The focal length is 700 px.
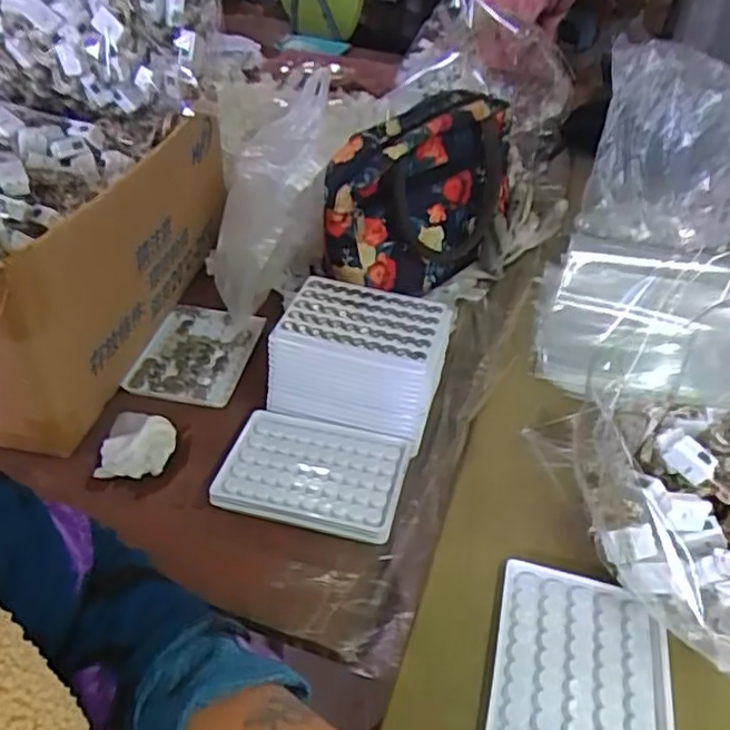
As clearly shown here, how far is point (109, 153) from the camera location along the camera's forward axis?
56.8 centimetres

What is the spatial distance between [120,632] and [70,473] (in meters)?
0.21

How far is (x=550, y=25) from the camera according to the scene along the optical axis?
2.13 m

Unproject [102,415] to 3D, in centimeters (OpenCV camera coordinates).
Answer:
(-21.6, 4.2, 57.4)

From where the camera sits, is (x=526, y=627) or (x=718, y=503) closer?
(x=526, y=627)

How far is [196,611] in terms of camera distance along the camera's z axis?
35.3 cm

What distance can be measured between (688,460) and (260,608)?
282 millimetres

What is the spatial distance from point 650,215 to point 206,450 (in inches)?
20.47

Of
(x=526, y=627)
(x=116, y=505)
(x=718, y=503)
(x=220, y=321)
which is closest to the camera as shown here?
(x=526, y=627)

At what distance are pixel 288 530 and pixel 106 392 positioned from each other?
0.633 feet

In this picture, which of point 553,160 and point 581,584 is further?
point 553,160

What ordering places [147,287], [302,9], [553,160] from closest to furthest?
[147,287]
[553,160]
[302,9]

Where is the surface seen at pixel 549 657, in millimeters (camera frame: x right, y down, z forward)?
(102, 162, 387)

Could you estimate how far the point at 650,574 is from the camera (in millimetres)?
395

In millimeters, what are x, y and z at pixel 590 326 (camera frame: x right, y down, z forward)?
(197, -34, 610)

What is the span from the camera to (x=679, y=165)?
0.75 meters

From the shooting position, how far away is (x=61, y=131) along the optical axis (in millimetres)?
575

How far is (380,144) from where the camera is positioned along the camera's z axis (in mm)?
603

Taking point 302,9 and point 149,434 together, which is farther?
point 302,9

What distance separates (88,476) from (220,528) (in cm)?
10.9

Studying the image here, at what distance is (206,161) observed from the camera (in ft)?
2.22

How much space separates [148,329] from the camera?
2.014 feet

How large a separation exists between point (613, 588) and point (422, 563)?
0.12 meters
